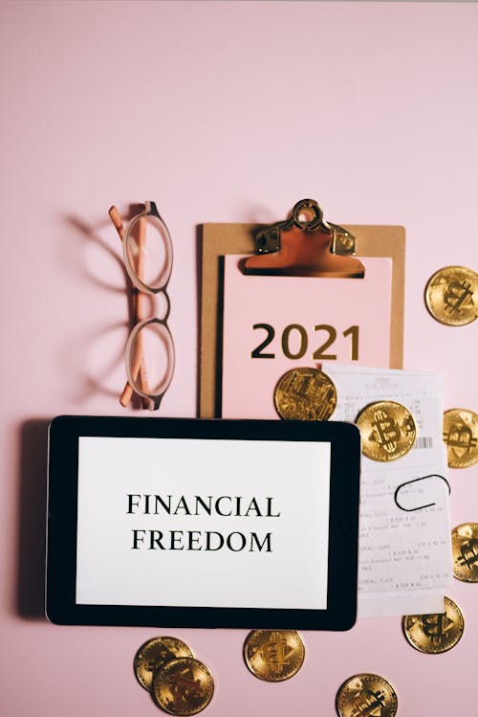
In this image, the depth of the tablet is roughly 54.5 centimetres.
Side to side, the width of the pink paper on clipboard @ (298, 329) is about 11.8 centimetres.
The estimated length of the tablet is 19.9 centimetres.
